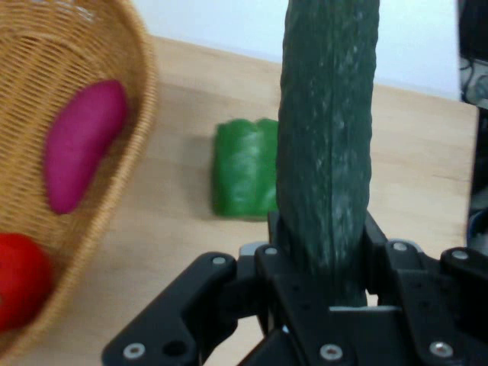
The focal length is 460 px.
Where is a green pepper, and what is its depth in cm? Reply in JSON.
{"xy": [245, 169], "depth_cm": 35.1}
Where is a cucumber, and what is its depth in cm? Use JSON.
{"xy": [329, 129], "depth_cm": 16.1}
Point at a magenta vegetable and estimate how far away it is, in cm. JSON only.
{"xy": [81, 145], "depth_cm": 36.2}
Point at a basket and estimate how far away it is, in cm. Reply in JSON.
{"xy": [114, 46], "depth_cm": 41.2}
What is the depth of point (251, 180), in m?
0.353
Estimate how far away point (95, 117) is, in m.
0.367
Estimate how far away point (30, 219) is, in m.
0.385
